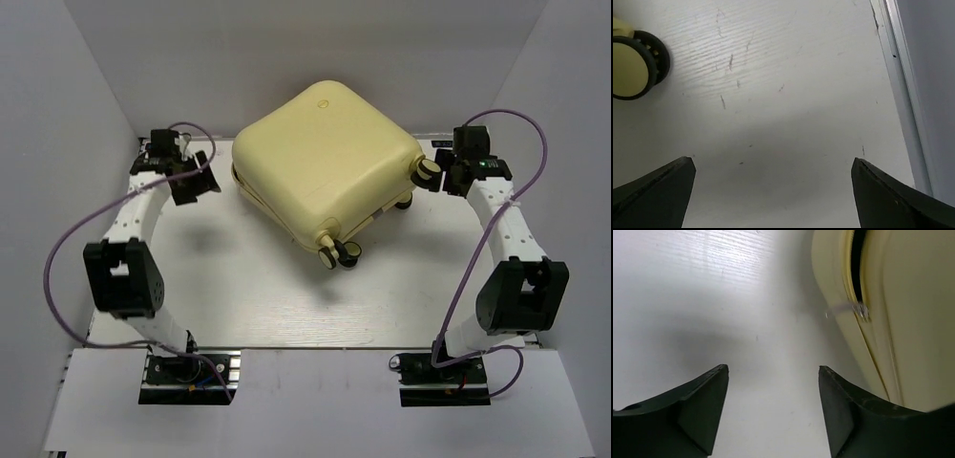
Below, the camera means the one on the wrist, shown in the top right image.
Along the gripper's pointing direction, the wheel at (621, 68) lies ahead of the fingertips by 5 inches.
Measured sideways from the fingers, the position of the wheel at (621, 68) is 5 inches left.
